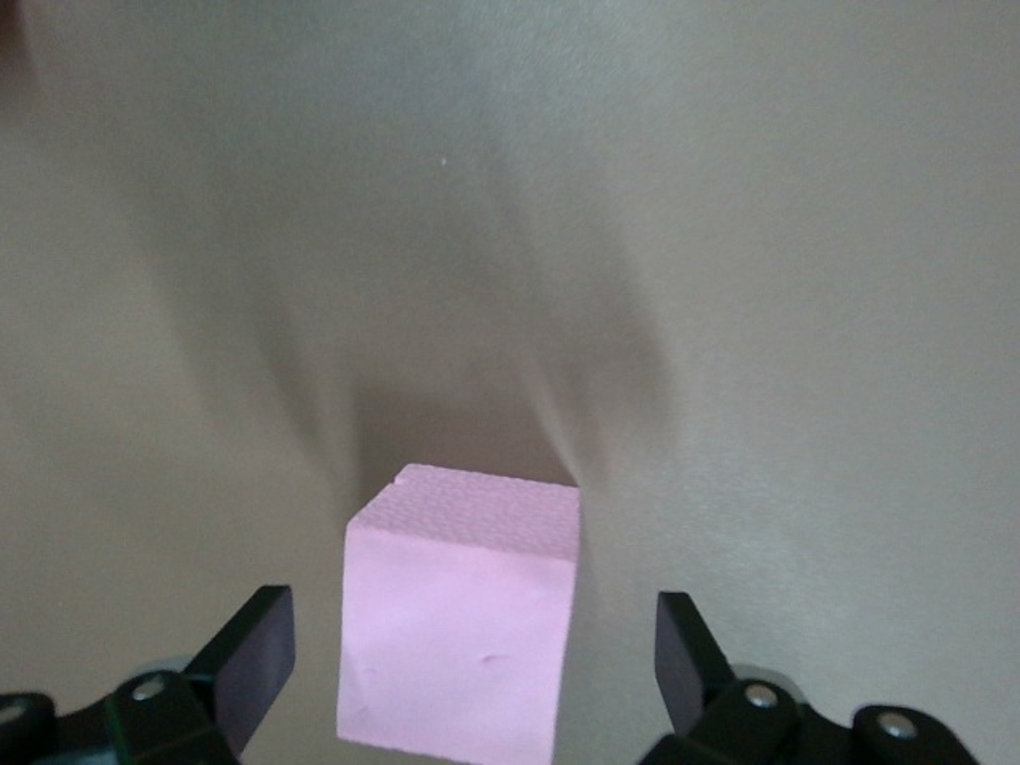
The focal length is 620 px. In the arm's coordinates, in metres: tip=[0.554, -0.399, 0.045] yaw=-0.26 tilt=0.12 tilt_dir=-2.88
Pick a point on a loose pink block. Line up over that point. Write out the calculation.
Loose pink block: at (459, 627)
Going straight down, the gripper lands at: (476, 622)
Offset right in the picture ≈ -0.003 m
Offset up in the picture ≈ 0.003 m
Picture right, in the arm's axes = (cos(yaw), sin(yaw)) = (cos(-0.26), sin(-0.26)) = (0.966, -0.257)
Picture up, in the arm's axes = (-sin(yaw), cos(yaw)) = (0.257, 0.966)
Move = offset right × picture right + offset up × picture up = -0.003 × (0.966, -0.257) + 0.003 × (0.257, 0.966) = (-0.002, 0.004) m
New position = tip + move = (0.554, -0.399) + (-0.002, 0.004) = (0.552, -0.395) m
Length of the move = √((-0.002)² + 0.004²) = 0.004 m
Lined up before the move (within 0.02 m)? 0.004 < 0.02, so yes
